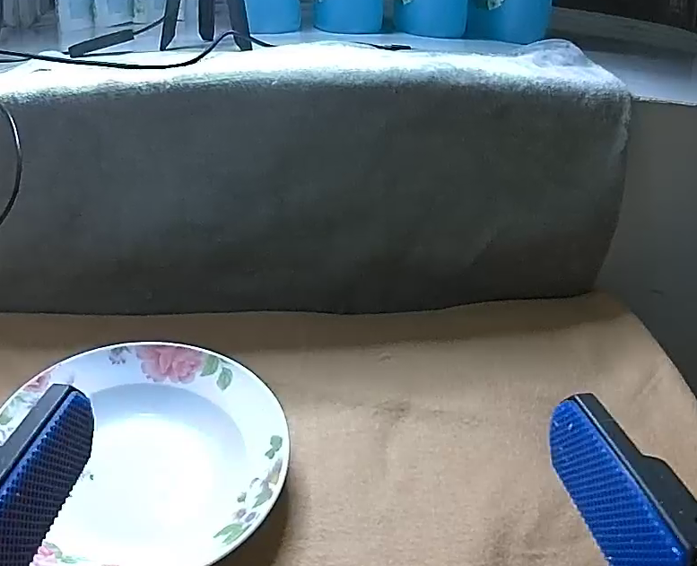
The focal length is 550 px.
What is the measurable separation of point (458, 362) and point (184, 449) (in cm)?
19.1

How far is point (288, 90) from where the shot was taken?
0.336 metres

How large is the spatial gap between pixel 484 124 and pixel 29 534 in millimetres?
350

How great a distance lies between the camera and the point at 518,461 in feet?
0.987

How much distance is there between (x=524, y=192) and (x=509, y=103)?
0.067 m

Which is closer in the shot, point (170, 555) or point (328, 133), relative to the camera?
point (170, 555)

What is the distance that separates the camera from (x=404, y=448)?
31.4cm

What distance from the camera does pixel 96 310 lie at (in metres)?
0.416

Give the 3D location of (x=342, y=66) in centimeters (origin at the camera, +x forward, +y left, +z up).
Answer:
(34.2, 0.3, 14.1)

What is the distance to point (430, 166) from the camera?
0.371m

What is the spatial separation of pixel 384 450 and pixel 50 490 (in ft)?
0.810

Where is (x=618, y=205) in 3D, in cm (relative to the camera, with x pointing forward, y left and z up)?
(38.2, -20.6, 5.5)

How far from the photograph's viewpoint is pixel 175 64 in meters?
0.348

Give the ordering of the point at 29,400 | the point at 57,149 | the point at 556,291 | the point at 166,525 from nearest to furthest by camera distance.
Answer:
the point at 166,525 → the point at 29,400 → the point at 57,149 → the point at 556,291

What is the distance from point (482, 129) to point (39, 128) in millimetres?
307

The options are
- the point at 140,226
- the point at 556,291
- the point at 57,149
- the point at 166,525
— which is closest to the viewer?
the point at 166,525

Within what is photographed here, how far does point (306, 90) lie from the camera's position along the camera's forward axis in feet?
1.107

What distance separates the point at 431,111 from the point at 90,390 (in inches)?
11.28

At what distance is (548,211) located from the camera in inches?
15.32

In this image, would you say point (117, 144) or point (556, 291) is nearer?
point (117, 144)

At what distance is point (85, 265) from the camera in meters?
0.392

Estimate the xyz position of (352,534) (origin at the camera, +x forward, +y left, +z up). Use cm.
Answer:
(26.2, -0.4, -12.9)

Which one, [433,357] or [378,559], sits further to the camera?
[433,357]
